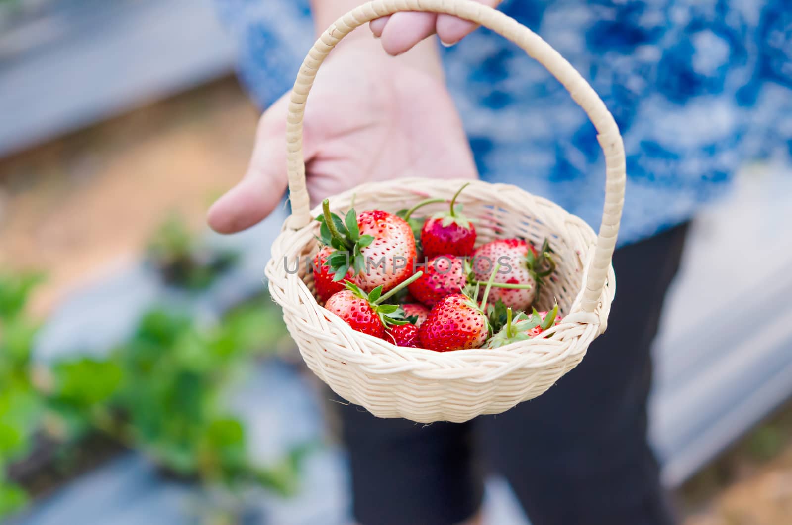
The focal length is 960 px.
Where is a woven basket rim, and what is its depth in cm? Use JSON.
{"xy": [432, 357], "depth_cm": 47.0}
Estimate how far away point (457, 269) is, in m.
0.547
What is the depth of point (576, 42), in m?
0.625
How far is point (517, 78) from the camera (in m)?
0.648
